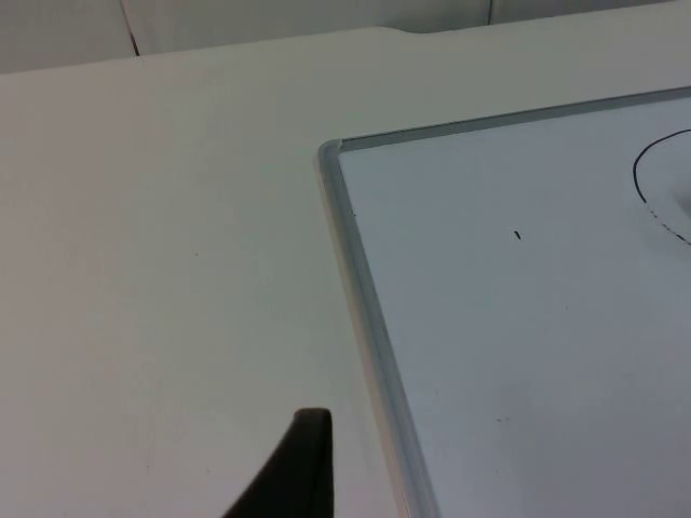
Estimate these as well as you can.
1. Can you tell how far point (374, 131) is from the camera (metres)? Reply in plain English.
From the lens, point (374, 131) is about 0.617 metres away.
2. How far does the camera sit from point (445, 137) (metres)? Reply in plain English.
From the viewpoint of this photo, point (445, 137) is 0.603 metres away.
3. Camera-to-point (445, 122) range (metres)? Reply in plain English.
Measured from the camera, point (445, 122) is 0.621 metres away.
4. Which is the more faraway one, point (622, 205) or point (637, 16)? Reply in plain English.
Between point (622, 205) and point (637, 16), the greater distance from the camera belongs to point (637, 16).
